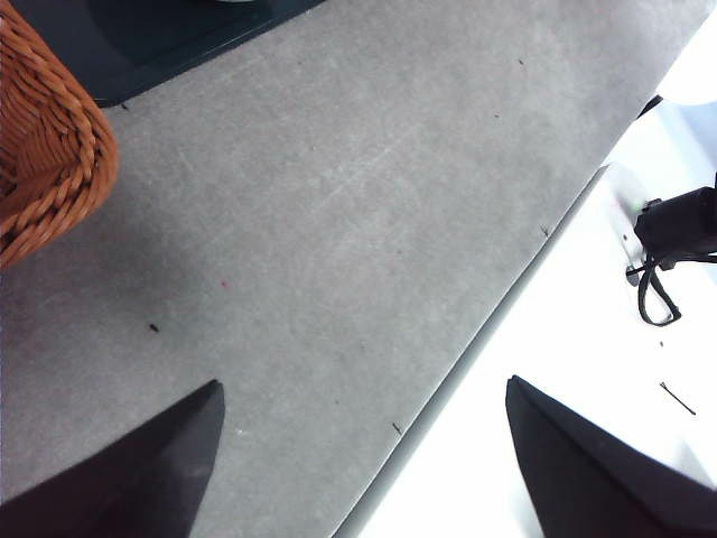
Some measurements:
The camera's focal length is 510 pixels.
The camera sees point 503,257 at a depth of 40.5 cm.
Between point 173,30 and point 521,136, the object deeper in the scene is point 521,136.
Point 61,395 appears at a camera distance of 23.9 cm.
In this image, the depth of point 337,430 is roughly 30.4 cm.
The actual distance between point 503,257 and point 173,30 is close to 27.8 cm.
